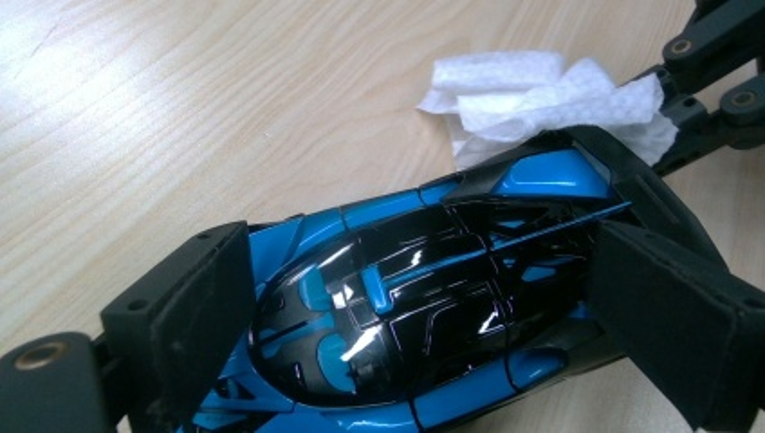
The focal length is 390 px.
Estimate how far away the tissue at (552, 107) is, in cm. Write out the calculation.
True size ≈ 8.3 cm
Opposite edges: (426, 111), (659, 105)
Apparent size = √((659 - 426)² + (111 - 105)²) = 233 px
Distance = focal length × true size / apparent size = 390 × 8.3 / 233 = 13.9 cm
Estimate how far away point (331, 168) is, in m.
0.15
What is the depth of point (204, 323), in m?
0.07
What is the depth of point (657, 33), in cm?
21.0
